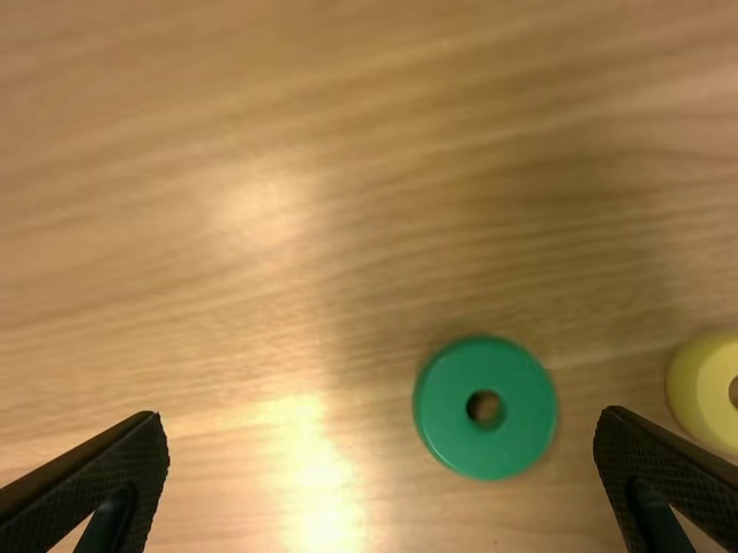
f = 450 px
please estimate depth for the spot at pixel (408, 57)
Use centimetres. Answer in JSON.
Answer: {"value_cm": 21.5}
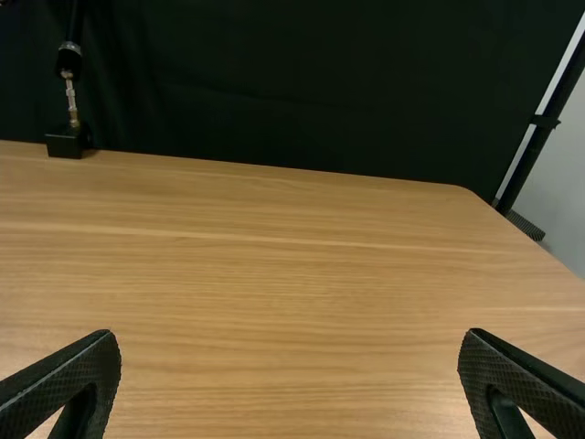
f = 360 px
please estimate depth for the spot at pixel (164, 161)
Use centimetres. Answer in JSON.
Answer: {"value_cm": 56.8}
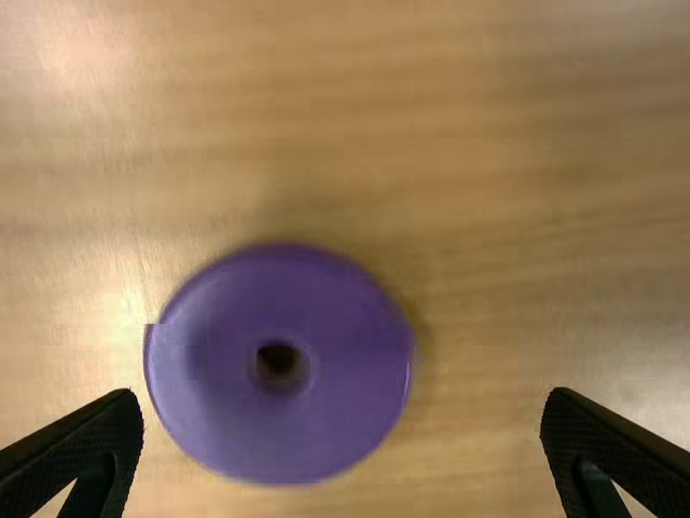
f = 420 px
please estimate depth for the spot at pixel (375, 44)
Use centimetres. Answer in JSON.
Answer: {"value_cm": 12.2}
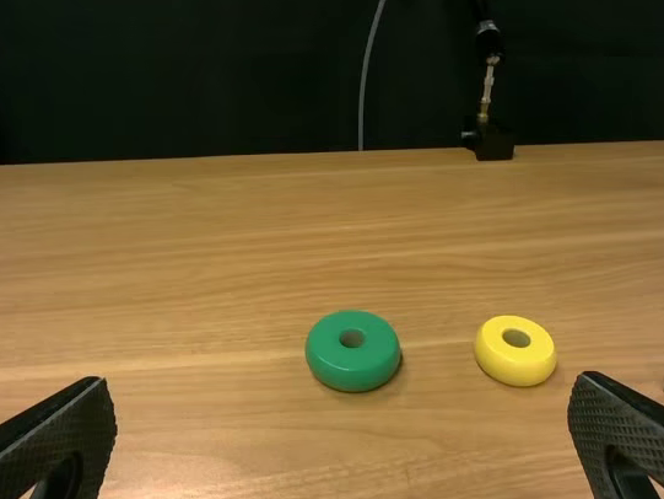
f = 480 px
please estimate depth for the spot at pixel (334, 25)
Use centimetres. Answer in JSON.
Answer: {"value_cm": 61.0}
